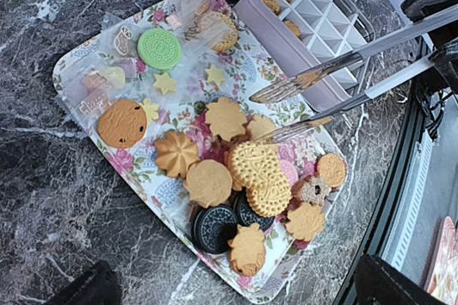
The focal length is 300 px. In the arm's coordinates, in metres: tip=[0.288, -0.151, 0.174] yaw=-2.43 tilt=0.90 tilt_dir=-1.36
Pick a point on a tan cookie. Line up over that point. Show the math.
Tan cookie: pixel (123, 124)
Where the gripper would land: (137, 244)
Error right in the picture ≈ -0.021 m
Error up in the picture ≈ 0.098 m
Picture right, in the arm's axes = (cos(yaw), sin(yaw)) = (cos(-2.43), sin(-2.43)) = (-0.757, -0.653)
Picture up, in the arm's axes = (-sin(yaw), cos(yaw)) = (0.653, -0.757)
Move = error right · picture right + error up · picture up = -0.021 · (-0.757, -0.653) + 0.098 · (0.653, -0.757) = (0.080, -0.060) m
New position = tip + move = (0.288, -0.151) + (0.080, -0.060) = (0.368, -0.211) m
Distance to move = √(0.080² + (-0.060)²) = 0.100 m
Already lined up (within 0.02 m)? 0.100 ≥ 0.02, so no
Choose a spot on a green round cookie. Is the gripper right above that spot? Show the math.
Green round cookie: pixel (159, 49)
Where the gripper would land: (137, 244)
Error right in the picture ≈ 0.004 m
Error up in the picture ≈ 0.178 m
Picture right, in the arm's axes = (cos(yaw), sin(yaw)) = (cos(-2.43), sin(-2.43)) = (-0.757, -0.653)
Picture up, in the arm's axes = (-sin(yaw), cos(yaw)) = (0.653, -0.757)
Move = error right · picture right + error up · picture up = 0.004 · (-0.757, -0.653) + 0.178 · (0.653, -0.757) = (0.113, -0.137) m
New position = tip + move = (0.288, -0.151) + (0.113, -0.137) = (0.401, -0.288) m
Distance to move = √(0.113² + (-0.137)²) = 0.178 m
Lined up (within 0.02 m)? 0.178 ≥ 0.02, so no
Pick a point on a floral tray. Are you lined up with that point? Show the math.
Floral tray: pixel (250, 69)
Where the gripper would land: (137, 244)
Error right in the picture ≈ 0.112 m
Error up in the picture ≈ 0.188 m
Picture right, in the arm's axes = (cos(yaw), sin(yaw)) = (cos(-2.43), sin(-2.43)) = (-0.757, -0.653)
Picture up, in the arm's axes = (-sin(yaw), cos(yaw)) = (0.653, -0.757)
Move = error right · picture right + error up · picture up = 0.112 · (-0.757, -0.653) + 0.188 · (0.653, -0.757) = (0.038, -0.215) m
New position = tip + move = (0.288, -0.151) + (0.038, -0.215) = (0.326, -0.366) m
Distance to move = √(0.038² + (-0.215)²) = 0.218 m
Lined up (within 0.02 m)? 0.218 ≥ 0.02, so no
